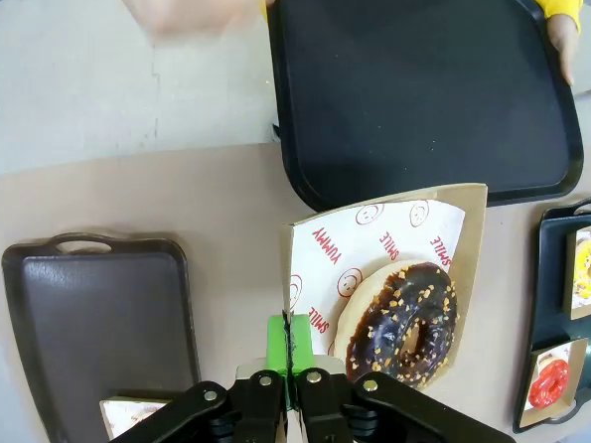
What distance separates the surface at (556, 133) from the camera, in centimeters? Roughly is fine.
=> Around 34 centimeters
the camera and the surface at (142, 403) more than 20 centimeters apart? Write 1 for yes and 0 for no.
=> 1
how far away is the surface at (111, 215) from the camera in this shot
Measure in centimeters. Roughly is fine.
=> Around 42 centimeters
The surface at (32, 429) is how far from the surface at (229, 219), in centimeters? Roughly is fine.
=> Around 52 centimeters
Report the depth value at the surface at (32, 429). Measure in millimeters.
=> Around 423 millimeters
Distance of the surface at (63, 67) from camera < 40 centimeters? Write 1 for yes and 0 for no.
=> 0
